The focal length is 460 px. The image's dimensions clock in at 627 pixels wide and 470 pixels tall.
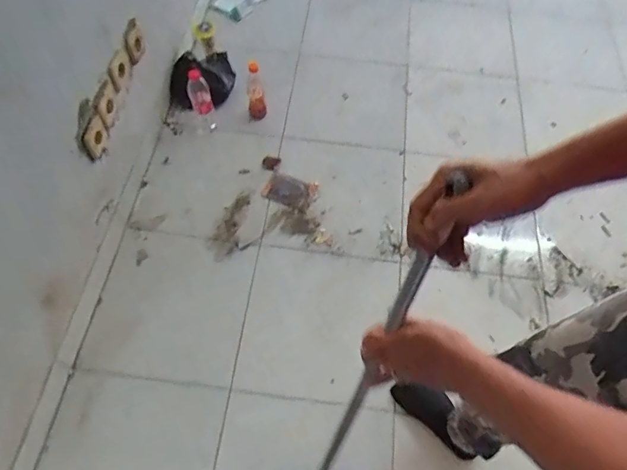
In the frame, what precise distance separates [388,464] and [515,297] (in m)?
0.575

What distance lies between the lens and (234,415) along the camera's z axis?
1.092 meters

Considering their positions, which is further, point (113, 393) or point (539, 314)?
point (539, 314)

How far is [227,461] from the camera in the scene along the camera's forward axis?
1.042 meters

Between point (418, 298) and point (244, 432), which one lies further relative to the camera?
point (418, 298)

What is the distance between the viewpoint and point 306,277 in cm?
122.7

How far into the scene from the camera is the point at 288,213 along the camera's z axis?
136.9 centimetres

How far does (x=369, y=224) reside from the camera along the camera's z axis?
135.7cm

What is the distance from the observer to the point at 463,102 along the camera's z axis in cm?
161.1

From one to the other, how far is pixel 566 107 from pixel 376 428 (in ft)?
4.368

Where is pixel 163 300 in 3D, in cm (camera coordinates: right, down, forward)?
(-40.6, 17.8, 124.1)

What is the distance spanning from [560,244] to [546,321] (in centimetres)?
23.6

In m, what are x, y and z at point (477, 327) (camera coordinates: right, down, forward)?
(0.443, 0.251, 1.237)

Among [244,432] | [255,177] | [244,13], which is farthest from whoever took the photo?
[244,13]

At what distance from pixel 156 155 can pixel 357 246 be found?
0.667 metres

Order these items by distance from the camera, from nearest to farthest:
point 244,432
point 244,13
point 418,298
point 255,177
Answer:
point 244,432, point 418,298, point 255,177, point 244,13

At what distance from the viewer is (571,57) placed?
1729mm

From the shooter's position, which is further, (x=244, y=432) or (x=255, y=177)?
(x=255, y=177)

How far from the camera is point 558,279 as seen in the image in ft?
4.244

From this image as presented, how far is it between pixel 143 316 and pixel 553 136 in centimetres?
142.6

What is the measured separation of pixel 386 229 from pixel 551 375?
730 mm

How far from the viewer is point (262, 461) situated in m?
1.050

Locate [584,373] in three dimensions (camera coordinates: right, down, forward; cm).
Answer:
(36.4, 18.6, 61.6)
